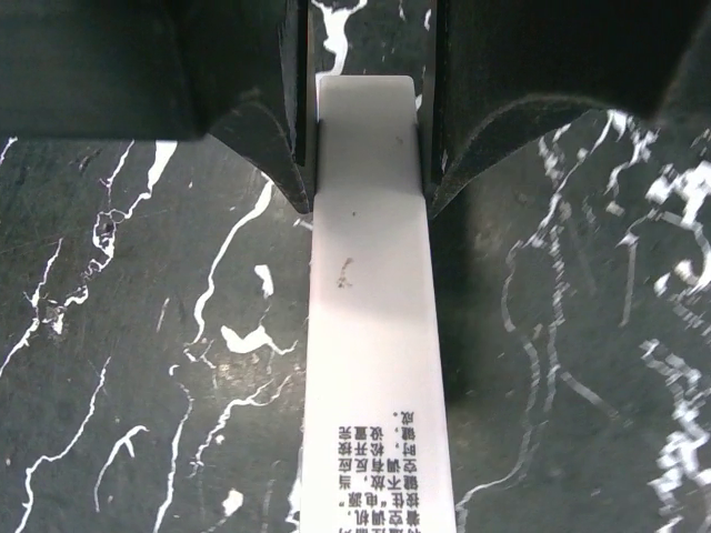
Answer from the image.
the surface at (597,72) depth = 5 cm
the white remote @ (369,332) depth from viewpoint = 11 cm
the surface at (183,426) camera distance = 15 cm
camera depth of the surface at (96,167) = 17 cm
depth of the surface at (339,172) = 13 cm
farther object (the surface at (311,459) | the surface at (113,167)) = The surface at (113,167)
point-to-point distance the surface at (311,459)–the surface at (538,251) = 10 cm
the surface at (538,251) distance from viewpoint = 15 cm
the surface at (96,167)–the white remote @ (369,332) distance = 13 cm
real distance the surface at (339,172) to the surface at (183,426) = 9 cm
